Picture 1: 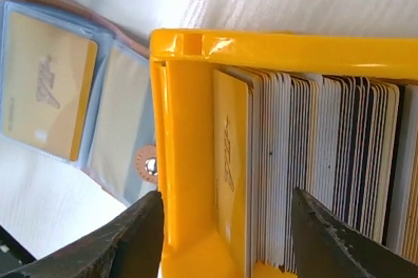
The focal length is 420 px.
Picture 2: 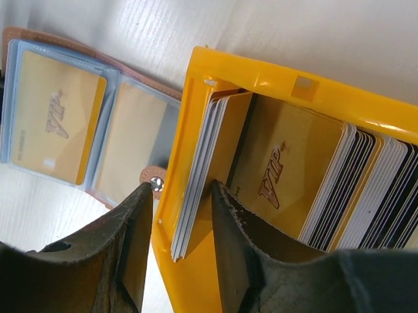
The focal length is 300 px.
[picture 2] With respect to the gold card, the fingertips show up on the right side of the frame.
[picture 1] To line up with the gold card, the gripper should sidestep left.
